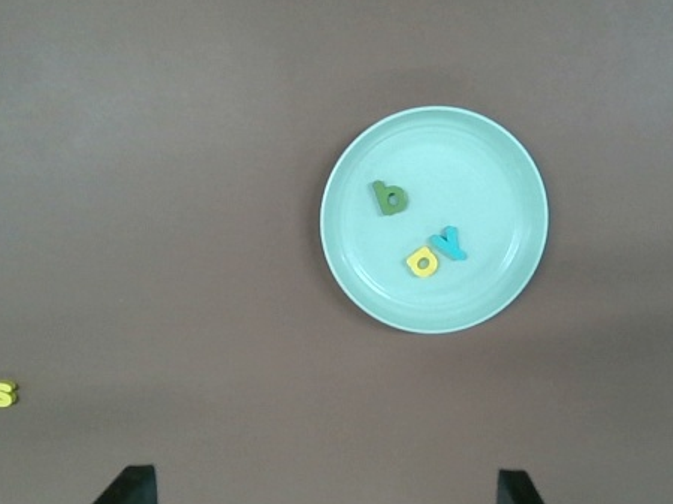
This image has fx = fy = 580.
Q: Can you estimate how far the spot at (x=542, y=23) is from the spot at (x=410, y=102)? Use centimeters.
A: Around 13 cm.
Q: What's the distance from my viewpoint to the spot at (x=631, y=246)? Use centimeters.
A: Around 52 cm.
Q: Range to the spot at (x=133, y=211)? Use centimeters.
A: Around 54 cm.
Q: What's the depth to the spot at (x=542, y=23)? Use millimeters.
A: Around 494 mm.
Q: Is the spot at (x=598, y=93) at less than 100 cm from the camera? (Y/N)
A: Y.
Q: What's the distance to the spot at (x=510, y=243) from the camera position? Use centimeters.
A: Around 52 cm.
